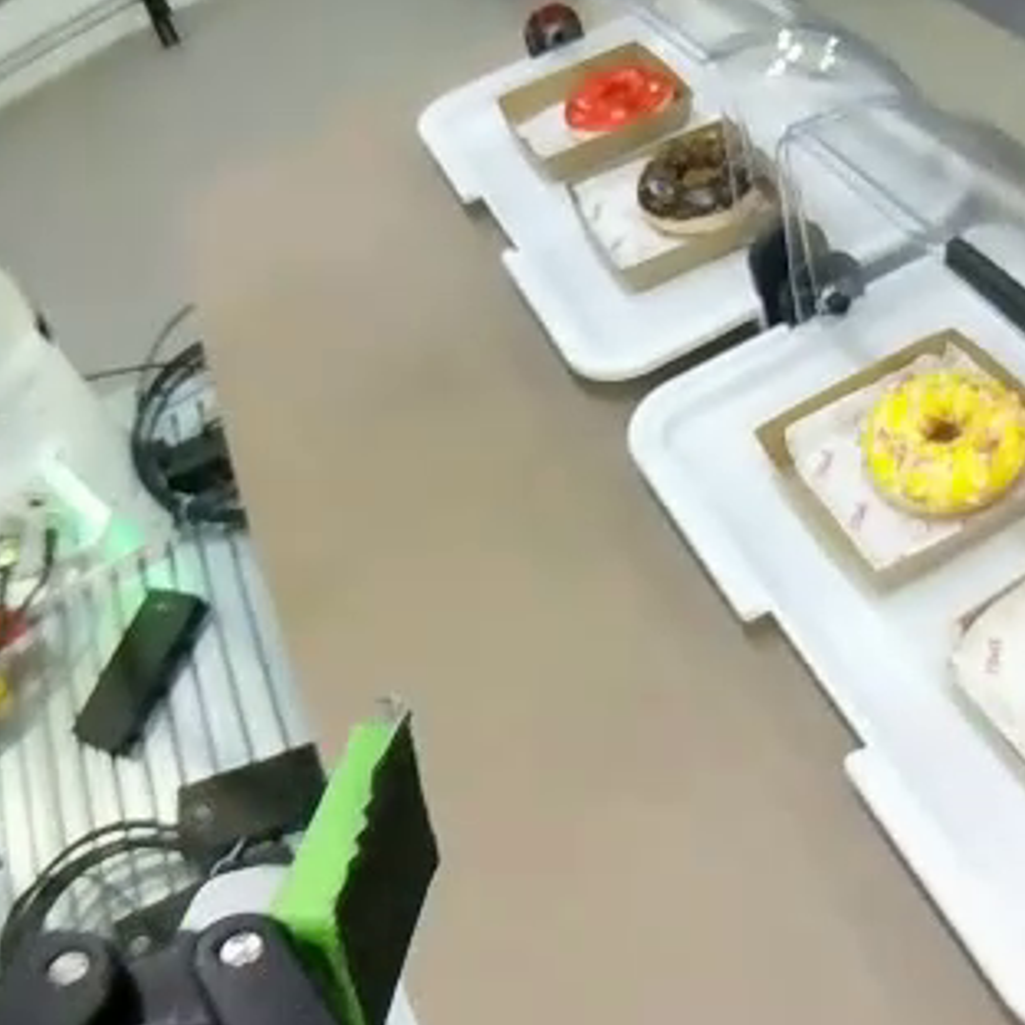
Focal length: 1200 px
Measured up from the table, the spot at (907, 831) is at 0.024 m.
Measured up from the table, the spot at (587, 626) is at 0.000 m.
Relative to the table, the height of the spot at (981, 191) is 0.181 m.
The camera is 0.529 m above the table.
